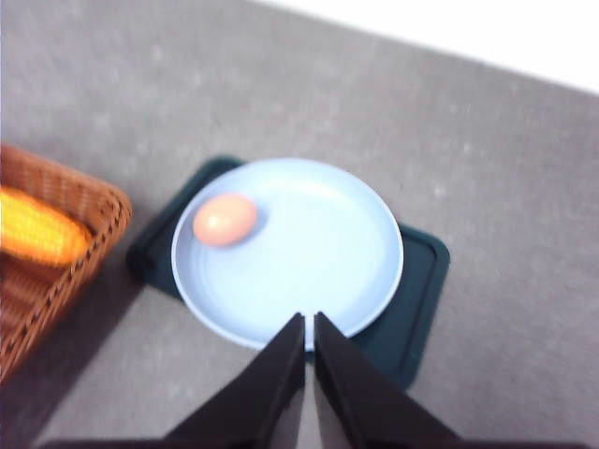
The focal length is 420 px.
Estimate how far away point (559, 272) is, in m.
0.409
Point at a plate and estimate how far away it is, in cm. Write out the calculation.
Location: (323, 250)
Opposite edges: (171, 249), (402, 257)
Apparent size = √((402 - 171)² + (257 - 249)²) = 231 px
Physical size ≈ 19.7 cm
Depth = focal length · physical size / apparent size = 420 · 19.7 / 231 = 35.8 cm
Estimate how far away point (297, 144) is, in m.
0.495
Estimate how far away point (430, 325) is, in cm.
35.9
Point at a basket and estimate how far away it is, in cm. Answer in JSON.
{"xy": [23, 304], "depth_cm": 34.5}
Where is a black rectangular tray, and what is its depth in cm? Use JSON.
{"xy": [394, 341], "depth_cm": 35.0}
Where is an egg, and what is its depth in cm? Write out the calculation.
Location: (226, 219)
Opposite edges: (194, 220), (255, 220)
Apparent size = 255 - 194 = 61 px
Physical size ≈ 5.4 cm
Depth = focal length · physical size / apparent size = 420 · 5.4 / 61 = 37.2 cm
